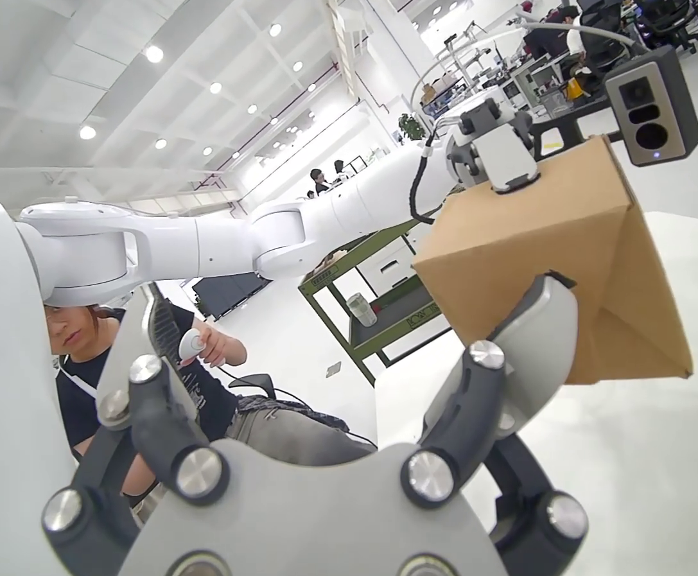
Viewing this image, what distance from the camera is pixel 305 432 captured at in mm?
831

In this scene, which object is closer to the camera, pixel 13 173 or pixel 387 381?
pixel 387 381

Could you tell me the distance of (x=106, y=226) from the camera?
0.33 metres

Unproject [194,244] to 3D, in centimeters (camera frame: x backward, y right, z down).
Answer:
(-38.9, -20.9, -5.6)

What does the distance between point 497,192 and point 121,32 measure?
4.86 metres

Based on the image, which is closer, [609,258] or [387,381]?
[609,258]

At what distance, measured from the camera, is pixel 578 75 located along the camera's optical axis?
328.5 cm

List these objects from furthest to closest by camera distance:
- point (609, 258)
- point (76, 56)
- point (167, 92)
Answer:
point (167, 92), point (76, 56), point (609, 258)

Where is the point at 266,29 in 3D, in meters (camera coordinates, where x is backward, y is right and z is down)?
(-4.529, -1.356, -4.232)

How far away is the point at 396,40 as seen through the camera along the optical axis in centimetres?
504.7

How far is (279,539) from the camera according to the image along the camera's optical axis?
0.05 meters

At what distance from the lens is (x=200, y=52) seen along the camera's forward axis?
13.137 feet

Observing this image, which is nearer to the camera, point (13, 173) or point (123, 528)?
point (123, 528)

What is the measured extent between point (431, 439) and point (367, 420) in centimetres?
169.5

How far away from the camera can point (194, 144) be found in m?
5.42

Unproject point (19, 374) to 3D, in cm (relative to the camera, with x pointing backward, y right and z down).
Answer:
(-20.4, -24.7, 6.7)

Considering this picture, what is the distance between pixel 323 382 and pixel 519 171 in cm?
226.4

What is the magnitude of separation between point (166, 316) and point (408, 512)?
3.69 inches

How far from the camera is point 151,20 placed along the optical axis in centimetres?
310.8

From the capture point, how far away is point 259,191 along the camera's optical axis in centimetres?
581.8

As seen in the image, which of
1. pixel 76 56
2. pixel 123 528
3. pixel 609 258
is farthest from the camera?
pixel 76 56

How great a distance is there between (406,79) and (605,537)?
21.081ft

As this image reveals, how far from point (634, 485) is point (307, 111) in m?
6.85
